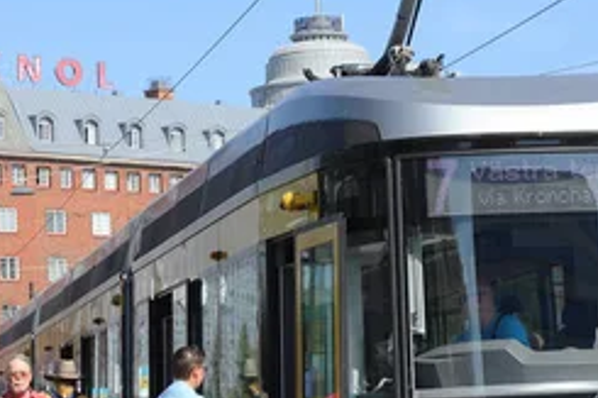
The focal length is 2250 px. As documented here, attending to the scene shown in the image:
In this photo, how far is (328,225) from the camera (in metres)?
12.0

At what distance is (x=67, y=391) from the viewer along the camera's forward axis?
17.2 metres

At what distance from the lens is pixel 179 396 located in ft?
41.5

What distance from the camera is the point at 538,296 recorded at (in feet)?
37.2

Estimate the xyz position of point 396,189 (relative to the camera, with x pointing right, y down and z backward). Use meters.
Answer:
(0.50, -0.05, -11.58)

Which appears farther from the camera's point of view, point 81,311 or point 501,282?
point 81,311

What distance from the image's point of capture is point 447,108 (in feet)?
38.3

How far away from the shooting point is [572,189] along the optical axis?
38.1ft

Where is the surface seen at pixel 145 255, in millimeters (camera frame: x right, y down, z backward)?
(-1210, 442, -17727)

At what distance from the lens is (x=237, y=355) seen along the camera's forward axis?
13745 millimetres

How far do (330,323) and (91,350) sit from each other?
9554mm

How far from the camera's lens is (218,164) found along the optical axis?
1518cm

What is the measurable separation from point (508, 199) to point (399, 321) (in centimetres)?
86

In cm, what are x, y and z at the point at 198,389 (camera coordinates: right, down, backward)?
(-61, 116, -1370)

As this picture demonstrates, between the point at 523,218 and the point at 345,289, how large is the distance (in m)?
1.01

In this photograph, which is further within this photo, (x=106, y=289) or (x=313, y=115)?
(x=106, y=289)

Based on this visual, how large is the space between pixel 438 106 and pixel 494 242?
0.79 metres

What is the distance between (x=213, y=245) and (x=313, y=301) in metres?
2.55

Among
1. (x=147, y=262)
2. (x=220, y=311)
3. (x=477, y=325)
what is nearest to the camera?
(x=477, y=325)

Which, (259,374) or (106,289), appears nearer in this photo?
(259,374)

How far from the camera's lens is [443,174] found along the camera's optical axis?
37.9 feet

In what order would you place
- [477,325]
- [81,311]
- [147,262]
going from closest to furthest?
[477,325], [147,262], [81,311]

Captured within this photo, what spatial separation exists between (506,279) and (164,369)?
5.62m
